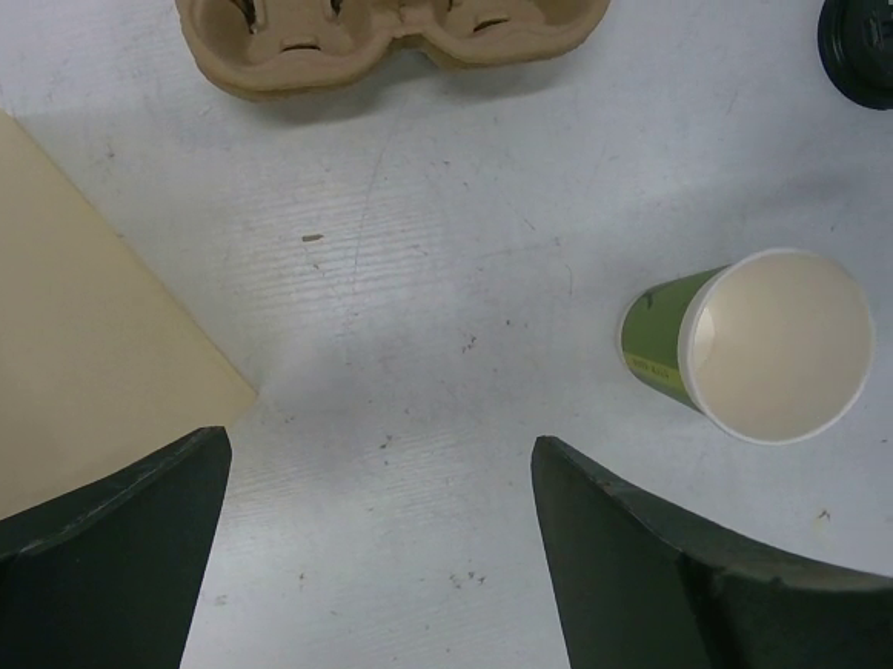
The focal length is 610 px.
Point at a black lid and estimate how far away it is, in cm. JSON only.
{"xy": [853, 26], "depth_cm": 34.7}
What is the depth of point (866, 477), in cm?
39.2
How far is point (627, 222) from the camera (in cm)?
36.6
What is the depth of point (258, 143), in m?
0.35
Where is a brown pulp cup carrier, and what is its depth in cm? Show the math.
Location: (258, 45)
Edges: (191, 49), (570, 49)
Size in the image = 570 - 191 = 379 px
Physical size: about 18.4 cm
Distance = focal length * physical size / size in the image = 610 * 18.4 / 379 = 29.6 cm
